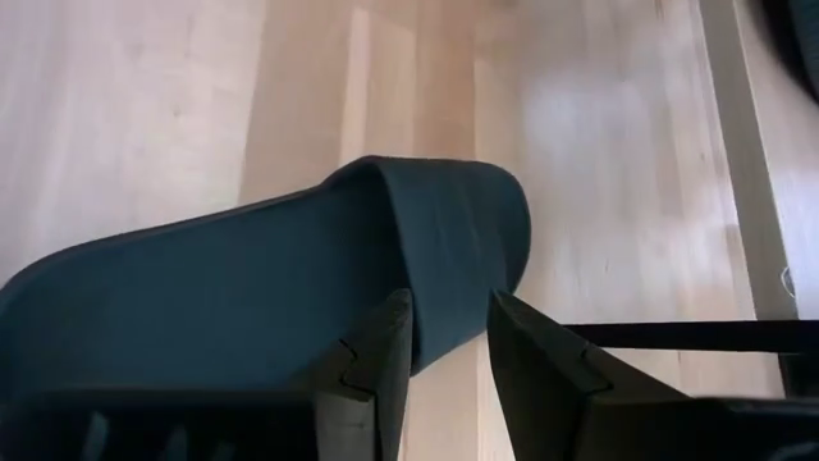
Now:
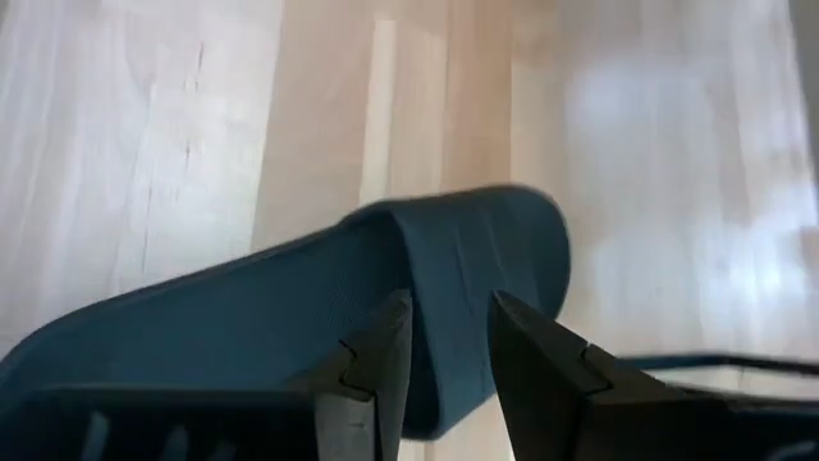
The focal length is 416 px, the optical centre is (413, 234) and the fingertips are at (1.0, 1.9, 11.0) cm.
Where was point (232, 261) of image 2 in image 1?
[221, 213]
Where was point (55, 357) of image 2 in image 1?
[50, 294]
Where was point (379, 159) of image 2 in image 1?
[356, 134]
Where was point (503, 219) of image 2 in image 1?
[476, 188]
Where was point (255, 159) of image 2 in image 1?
[241, 125]
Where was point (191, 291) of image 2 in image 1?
[181, 237]
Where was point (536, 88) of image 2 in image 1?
[497, 84]
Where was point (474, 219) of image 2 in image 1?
[451, 183]
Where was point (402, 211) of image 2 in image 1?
[386, 166]
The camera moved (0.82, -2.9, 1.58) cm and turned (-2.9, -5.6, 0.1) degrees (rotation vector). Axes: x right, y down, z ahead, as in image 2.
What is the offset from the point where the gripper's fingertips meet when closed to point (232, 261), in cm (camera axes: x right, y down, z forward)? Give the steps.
In image 1: (221, 213)
Lens distortion: small
Without the rotation = (221, 213) rotated by (2.9, 5.6, -0.1) degrees = (268, 193)
Disparity in y = 193 - 261 = -68 px
Pixels from centre = 193 - 234 = -41 px
Depth = (focal length * move down - pixels from centre * move ahead) / disparity = (416 * (-2.9) - (-41) * 1.58) / (-68) = (-1206.4 - (-64.78)) / (-68) = -1141.62 / (-68) = 16.8 cm
Right of the camera = (x - centre x) * depth / focal length = (232 - 413) * 16.8 / 416 = -7.3 cm
Down from the camera = (y - centre y) * depth / focal length = (261 - 234) * 16.8 / 416 = 1.1 cm
Offset = (right, down, depth) - fingertips = (-7.3, 1.1, 16.8) - (1.0, 1.9, 11.0) = (-8.3, -0.8, 5.8) cm
Between the fingers? no
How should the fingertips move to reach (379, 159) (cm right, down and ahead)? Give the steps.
In image 1: (356, 134)
Lens distortion: small
Without the rotation = (356, 134) rotated by (2.9, 5.6, -0.1) degrees = (396, 112)
Disparity in y = 112 - 159 = -47 px
Pixels from centre = 112 - 234 = -122 px
Depth = (focal length * move down - pixels from centre * move ahead) / disparity = (416 * (-2.9) - (-122) * 1.58) / (-47) = (-1206.4 - (-192.76)) / (-47) = -1013.64 / (-47) = 21.6 cm
Right of the camera = (x - centre x) * depth / focal length = (379 - 413) * 21.6 / 416 = -1.8 cm
Down from the camera = (y - centre y) * depth / focal length = (159 - 234) * 21.6 / 416 = -3.9 cm
Offset = (right, down, depth) - fingertips = (-1.8, -3.9, 21.6) - (1.0, 1.9, 11.0) = (-2.8, -5.8, 10.6) cm
Between the fingers? no
